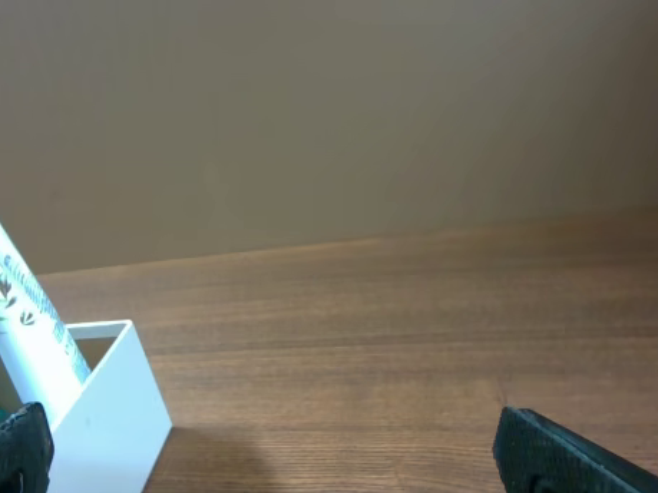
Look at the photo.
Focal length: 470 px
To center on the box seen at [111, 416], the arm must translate left.
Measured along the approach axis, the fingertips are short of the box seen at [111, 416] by 0.147 m.
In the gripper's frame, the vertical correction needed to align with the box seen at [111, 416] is 0.138 m down.
